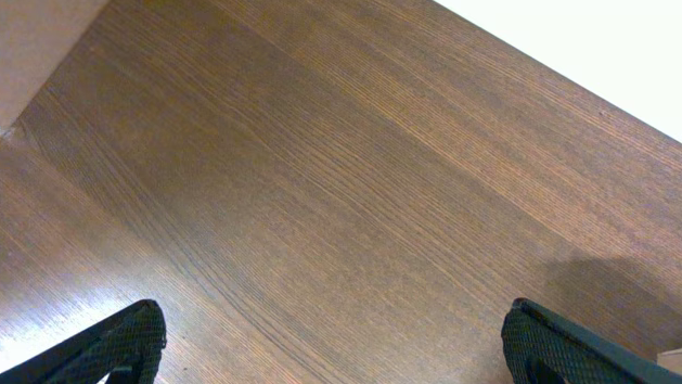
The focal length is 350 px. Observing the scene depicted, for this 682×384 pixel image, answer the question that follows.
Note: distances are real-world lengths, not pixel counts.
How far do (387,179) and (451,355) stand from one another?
7.52 inches

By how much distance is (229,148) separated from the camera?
408 mm

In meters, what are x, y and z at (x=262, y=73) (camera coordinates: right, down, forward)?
(-0.093, -0.141, 0.417)

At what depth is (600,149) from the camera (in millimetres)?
367

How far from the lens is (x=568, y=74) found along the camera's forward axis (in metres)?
0.38

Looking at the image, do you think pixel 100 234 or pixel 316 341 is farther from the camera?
pixel 100 234

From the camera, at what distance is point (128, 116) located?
427 millimetres

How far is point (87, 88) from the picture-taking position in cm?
43.8

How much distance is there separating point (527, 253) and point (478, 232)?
0.05 metres

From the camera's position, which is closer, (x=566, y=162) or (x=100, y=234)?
(x=566, y=162)

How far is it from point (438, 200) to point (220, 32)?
329mm

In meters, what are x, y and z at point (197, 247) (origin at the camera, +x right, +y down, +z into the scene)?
(-0.161, 0.063, 0.395)

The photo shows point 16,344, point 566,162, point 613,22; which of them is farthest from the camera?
point 16,344

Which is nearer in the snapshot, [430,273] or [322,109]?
[430,273]

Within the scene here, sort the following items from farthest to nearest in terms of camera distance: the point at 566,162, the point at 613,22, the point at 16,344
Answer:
1. the point at 16,344
2. the point at 566,162
3. the point at 613,22

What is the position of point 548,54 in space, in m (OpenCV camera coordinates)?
(0.222, -0.147, 0.374)

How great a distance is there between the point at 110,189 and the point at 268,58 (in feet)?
0.80

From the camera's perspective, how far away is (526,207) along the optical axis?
0.37 metres

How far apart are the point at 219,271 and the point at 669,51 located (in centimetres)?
46.6

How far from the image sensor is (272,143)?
403 mm

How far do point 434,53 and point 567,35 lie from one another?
129 millimetres

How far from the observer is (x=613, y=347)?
0.216ft

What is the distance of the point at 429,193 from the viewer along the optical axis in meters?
0.38
